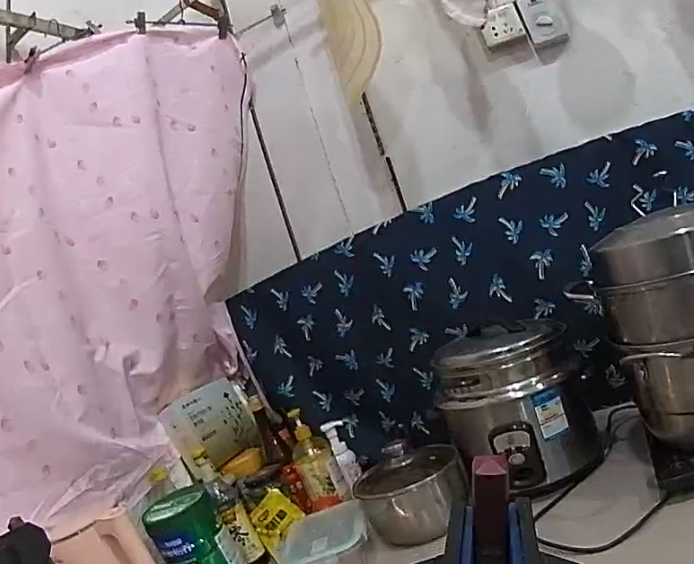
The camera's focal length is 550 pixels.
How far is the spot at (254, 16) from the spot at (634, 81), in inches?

approximately 36.8 in

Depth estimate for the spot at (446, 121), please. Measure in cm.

approximately 117.6 cm

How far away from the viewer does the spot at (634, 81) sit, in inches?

approximately 39.8 in

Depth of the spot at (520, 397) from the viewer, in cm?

approximately 78.2 cm

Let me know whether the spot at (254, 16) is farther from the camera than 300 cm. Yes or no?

no

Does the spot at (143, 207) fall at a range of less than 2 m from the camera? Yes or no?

yes

